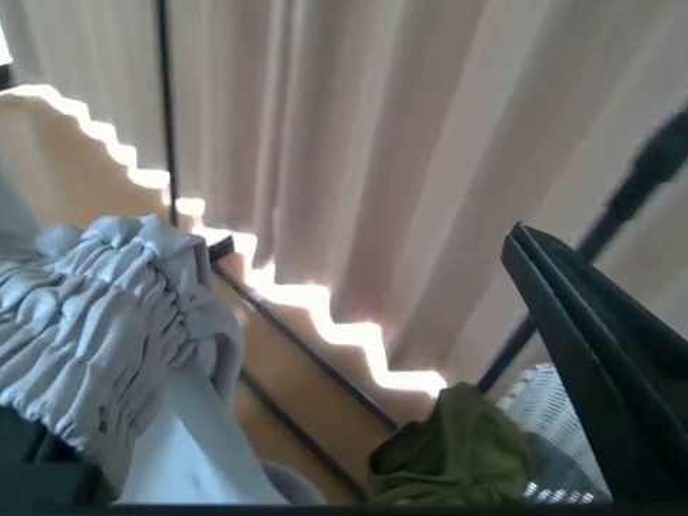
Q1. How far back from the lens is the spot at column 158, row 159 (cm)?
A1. 118.8

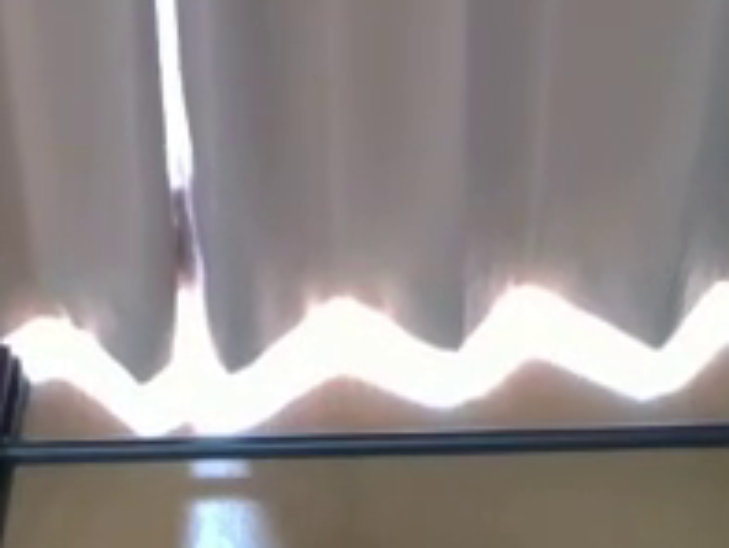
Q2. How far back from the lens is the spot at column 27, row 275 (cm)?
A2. 105.1

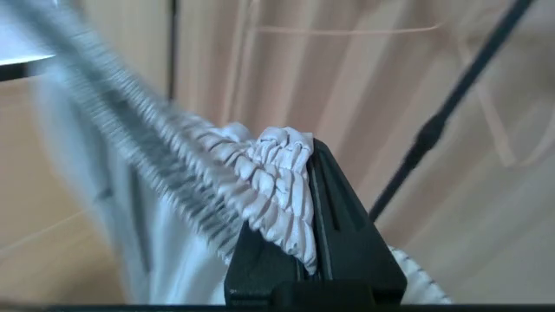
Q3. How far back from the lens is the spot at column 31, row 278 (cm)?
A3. 85.6

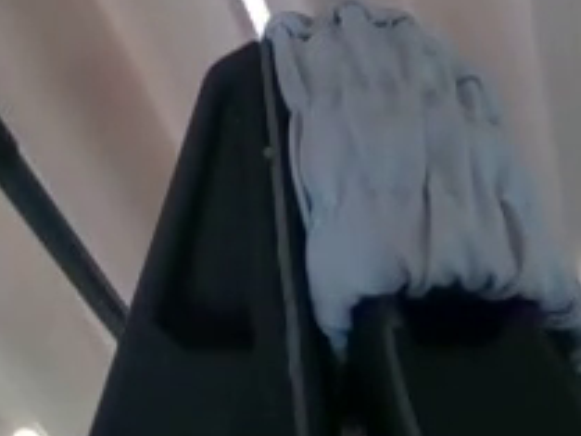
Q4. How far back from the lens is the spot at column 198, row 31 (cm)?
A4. 71.3

